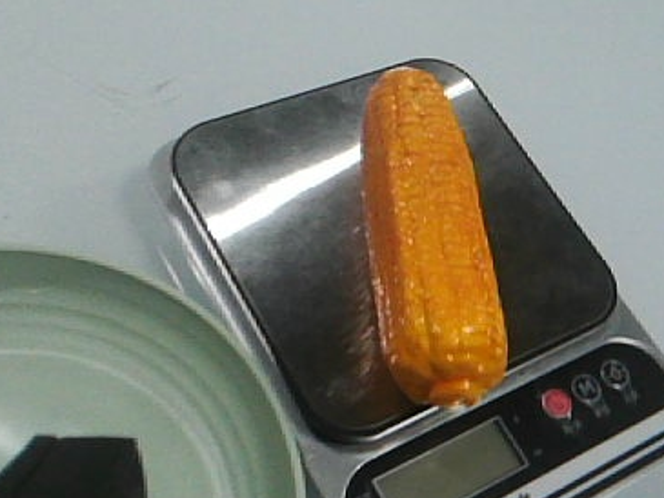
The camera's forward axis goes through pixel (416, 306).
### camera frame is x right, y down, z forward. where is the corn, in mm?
(6, -11, 286)

